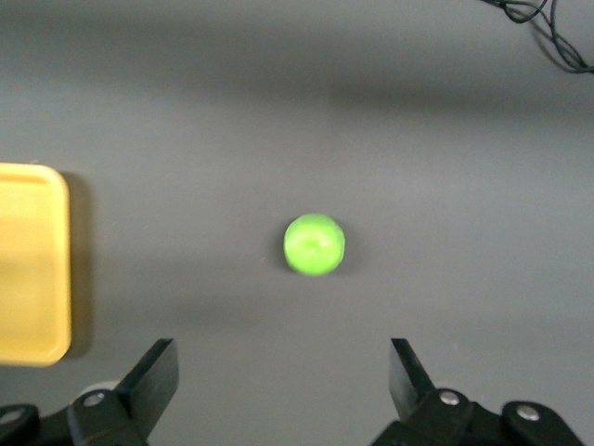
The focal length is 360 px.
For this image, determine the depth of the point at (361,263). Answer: 0.482 meters
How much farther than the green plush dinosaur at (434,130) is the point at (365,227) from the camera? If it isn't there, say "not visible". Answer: not visible
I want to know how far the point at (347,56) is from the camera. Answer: 0.448 meters
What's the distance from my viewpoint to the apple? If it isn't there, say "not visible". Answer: 0.410 meters
